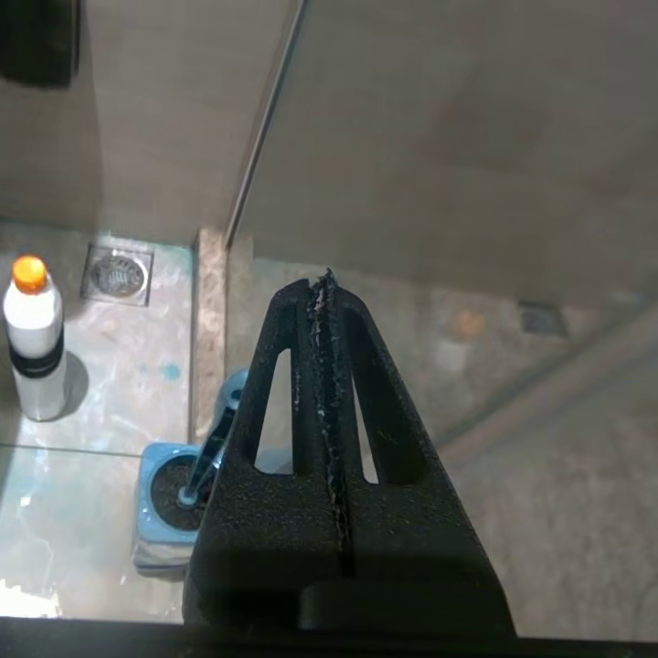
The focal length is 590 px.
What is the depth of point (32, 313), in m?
0.576
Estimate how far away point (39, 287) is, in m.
0.572
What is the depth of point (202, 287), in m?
0.885
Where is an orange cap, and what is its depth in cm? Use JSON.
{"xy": [29, 272], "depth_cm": 56.6}
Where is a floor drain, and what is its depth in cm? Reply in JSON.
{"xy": [114, 281], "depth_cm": 89.3}
